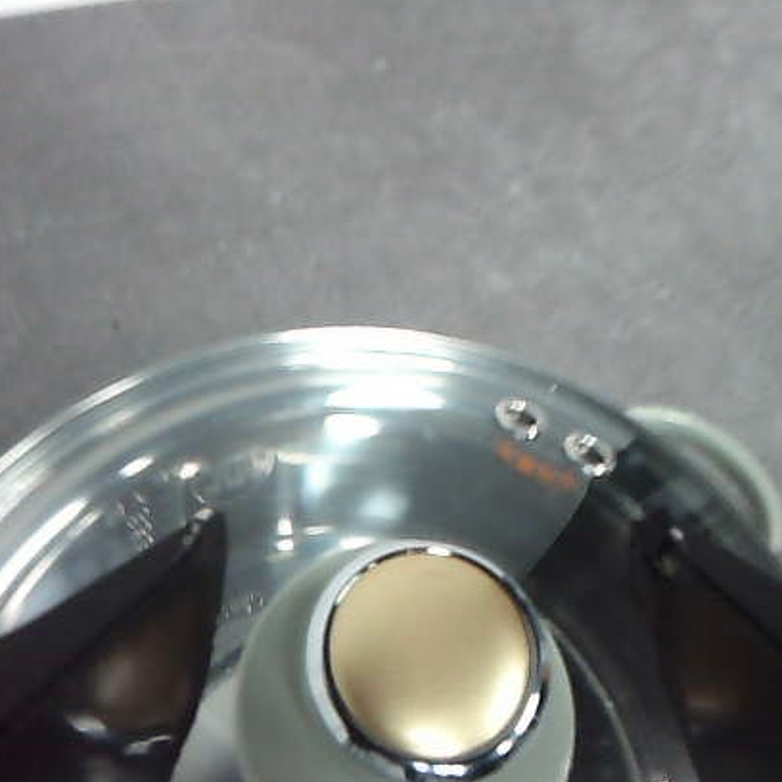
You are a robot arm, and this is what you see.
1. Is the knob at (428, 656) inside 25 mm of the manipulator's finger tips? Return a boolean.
false
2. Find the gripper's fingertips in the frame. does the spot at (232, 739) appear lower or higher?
lower
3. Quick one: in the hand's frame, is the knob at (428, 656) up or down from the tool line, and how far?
36 mm down
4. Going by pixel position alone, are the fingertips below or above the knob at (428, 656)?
above
